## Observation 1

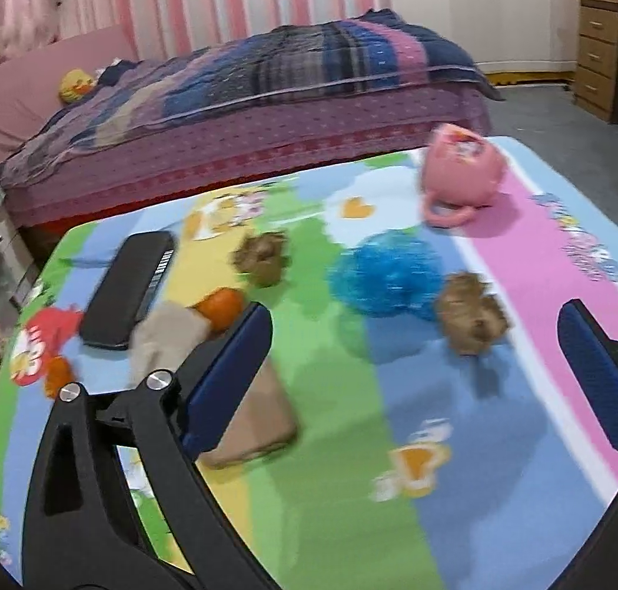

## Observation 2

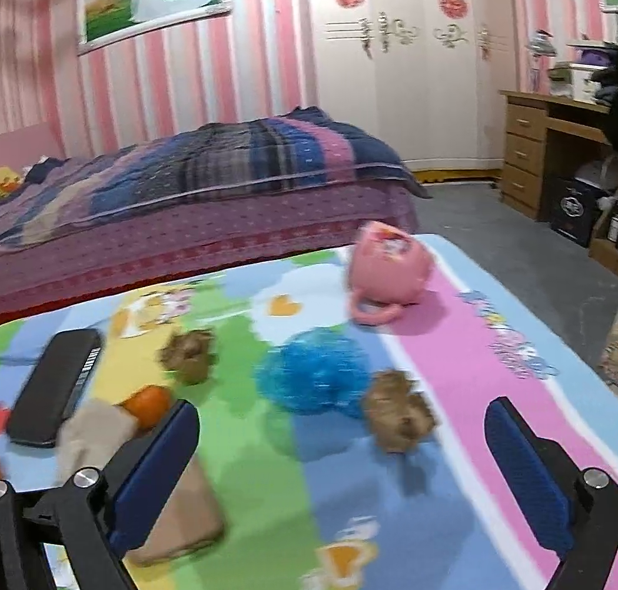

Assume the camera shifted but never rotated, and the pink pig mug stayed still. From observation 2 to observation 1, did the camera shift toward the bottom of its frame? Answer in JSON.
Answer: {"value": "yes"}
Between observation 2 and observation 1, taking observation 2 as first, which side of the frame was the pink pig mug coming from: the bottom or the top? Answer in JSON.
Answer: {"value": "the bottom"}
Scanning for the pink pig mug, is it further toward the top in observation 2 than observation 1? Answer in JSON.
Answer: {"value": "no"}
